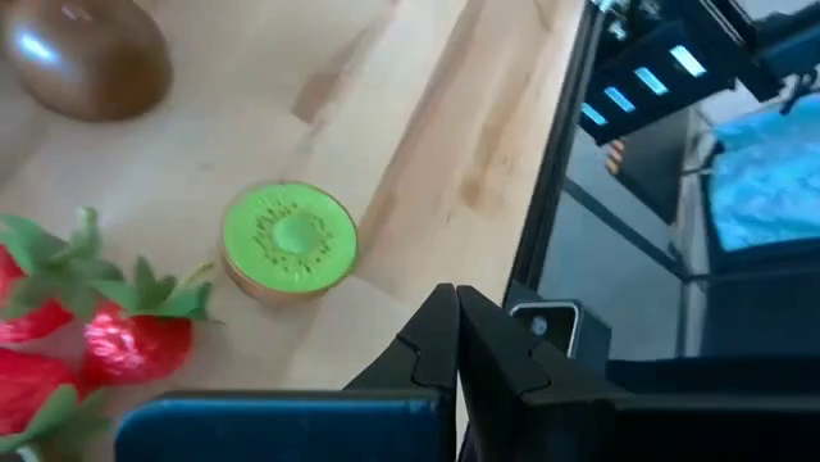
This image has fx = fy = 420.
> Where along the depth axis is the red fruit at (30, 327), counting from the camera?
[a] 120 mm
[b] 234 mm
a
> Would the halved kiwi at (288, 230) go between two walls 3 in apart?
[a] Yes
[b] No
a
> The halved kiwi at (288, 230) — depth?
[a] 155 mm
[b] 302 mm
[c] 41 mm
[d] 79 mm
a
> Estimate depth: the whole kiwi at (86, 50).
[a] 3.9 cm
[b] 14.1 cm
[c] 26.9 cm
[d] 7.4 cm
b
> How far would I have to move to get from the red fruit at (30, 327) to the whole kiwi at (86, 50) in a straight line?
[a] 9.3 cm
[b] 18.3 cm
a
